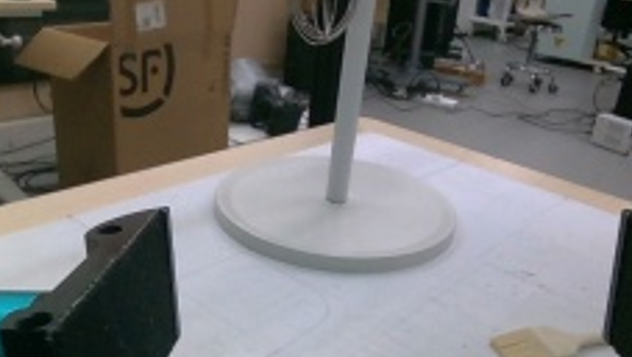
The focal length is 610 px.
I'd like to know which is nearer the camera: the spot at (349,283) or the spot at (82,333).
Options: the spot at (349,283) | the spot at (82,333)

the spot at (82,333)

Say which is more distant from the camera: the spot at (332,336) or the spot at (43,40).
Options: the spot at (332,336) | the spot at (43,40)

the spot at (43,40)

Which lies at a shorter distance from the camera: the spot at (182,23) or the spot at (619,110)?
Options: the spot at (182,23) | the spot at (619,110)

the spot at (182,23)

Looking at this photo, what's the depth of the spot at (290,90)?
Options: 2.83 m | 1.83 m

2.83 m

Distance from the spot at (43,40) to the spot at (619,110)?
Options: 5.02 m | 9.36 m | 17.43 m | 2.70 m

2.70 m

